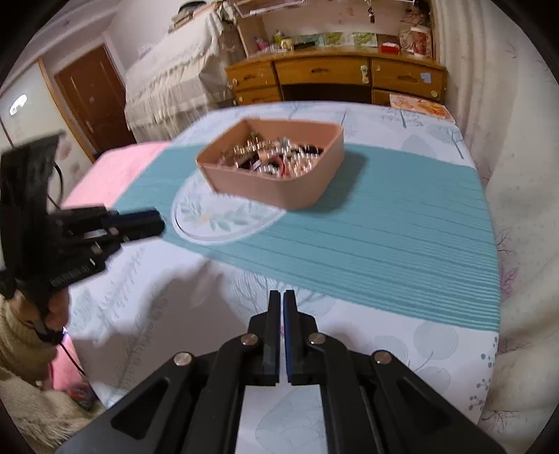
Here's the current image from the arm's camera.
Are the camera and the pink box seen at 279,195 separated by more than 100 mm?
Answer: yes
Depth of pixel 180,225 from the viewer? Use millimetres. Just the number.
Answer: 266
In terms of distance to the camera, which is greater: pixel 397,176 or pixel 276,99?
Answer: pixel 276,99
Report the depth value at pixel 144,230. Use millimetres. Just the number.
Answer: 158
